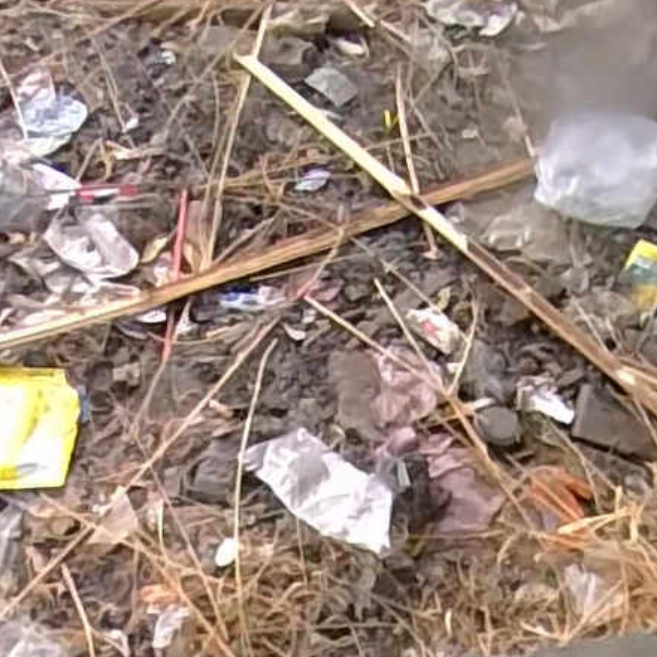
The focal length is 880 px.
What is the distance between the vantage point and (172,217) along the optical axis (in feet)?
3.456

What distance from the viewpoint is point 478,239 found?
1.055 metres

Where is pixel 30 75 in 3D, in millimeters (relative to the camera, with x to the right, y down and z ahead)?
(-411, -349, 1178)

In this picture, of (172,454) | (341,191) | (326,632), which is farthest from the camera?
(341,191)

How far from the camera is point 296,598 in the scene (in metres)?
0.786

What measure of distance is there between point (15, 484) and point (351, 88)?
2.234 ft

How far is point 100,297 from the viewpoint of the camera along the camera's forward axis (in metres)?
0.982

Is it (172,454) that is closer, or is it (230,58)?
(172,454)

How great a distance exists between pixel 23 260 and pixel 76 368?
0.515 feet

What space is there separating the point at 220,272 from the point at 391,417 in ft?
0.870

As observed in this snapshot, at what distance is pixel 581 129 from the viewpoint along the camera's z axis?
1.136 m

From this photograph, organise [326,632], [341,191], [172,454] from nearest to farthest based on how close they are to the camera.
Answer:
[326,632] → [172,454] → [341,191]

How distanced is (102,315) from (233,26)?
1.643ft

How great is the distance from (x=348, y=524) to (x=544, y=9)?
0.913m

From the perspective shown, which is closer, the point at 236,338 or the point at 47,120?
the point at 236,338

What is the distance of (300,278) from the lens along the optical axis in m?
0.995

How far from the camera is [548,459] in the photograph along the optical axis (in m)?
0.879

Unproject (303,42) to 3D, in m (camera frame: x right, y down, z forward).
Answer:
(-0.035, -0.406, 1.224)

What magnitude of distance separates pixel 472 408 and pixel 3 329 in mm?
514

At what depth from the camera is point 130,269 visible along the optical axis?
1.006 m

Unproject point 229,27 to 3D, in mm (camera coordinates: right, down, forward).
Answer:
(-141, -427, 1218)

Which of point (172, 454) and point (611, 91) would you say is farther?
point (611, 91)

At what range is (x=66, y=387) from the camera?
0.924 m
